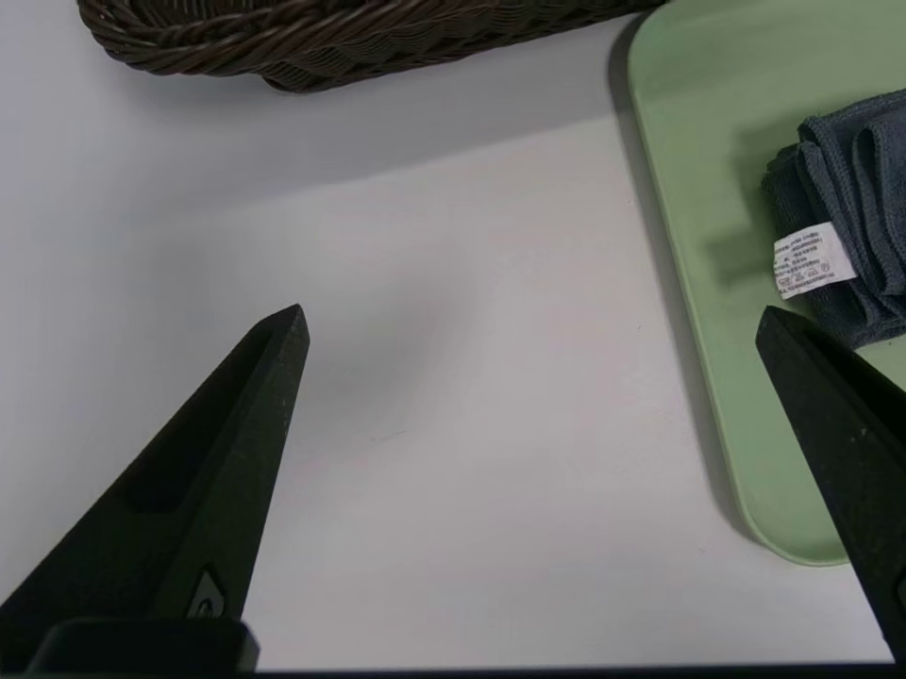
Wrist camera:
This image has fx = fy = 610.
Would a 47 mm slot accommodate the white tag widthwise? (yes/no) Yes
